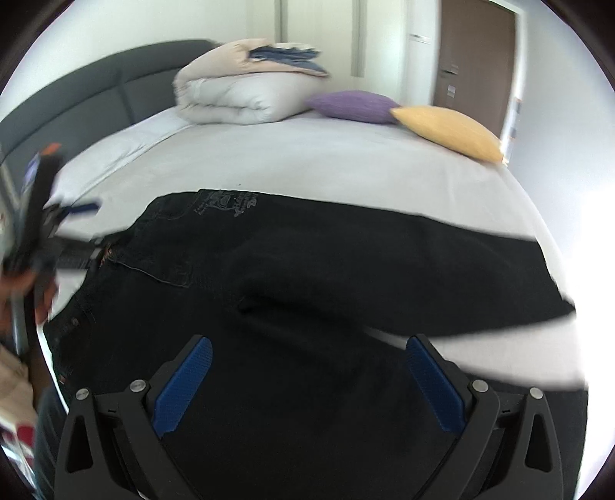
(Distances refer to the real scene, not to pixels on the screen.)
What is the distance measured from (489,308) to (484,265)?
0.075 m

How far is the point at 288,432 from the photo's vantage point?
15.7 centimetres

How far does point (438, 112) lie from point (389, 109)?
9.00 inches

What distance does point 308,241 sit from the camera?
11.79 inches

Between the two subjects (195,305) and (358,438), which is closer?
(358,438)

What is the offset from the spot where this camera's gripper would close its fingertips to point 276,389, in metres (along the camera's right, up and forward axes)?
(-0.029, -0.070, 0.053)

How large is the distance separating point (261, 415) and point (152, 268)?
0.236 meters

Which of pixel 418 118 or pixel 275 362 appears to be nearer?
pixel 275 362

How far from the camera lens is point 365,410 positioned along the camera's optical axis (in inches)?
6.62

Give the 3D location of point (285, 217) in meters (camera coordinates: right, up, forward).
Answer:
(-0.034, 0.070, 0.337)

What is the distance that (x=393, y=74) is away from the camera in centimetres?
159.7

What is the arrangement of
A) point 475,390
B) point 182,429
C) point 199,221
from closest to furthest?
point 475,390 → point 182,429 → point 199,221

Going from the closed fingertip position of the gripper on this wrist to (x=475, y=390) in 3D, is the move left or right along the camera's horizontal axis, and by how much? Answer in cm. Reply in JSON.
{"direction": "right", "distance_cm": 6.0}

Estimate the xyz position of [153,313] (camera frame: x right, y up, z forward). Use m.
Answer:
(-0.181, -0.056, 0.227)

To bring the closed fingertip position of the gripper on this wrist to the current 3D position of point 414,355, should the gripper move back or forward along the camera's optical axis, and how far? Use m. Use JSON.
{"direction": "back", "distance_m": 0.028}

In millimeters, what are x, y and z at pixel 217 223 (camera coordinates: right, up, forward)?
(-136, 63, 328)

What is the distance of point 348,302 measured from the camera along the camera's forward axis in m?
0.234

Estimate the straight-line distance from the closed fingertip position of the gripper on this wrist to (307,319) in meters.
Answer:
0.098

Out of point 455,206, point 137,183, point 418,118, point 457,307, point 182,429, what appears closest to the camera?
point 182,429

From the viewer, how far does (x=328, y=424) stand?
0.161 meters

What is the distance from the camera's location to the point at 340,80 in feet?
5.985

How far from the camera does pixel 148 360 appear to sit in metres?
0.190

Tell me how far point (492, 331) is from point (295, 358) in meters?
0.225

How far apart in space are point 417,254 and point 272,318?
199 millimetres

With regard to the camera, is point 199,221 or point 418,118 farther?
point 418,118

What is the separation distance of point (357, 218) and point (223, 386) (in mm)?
281

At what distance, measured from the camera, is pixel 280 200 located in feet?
1.205
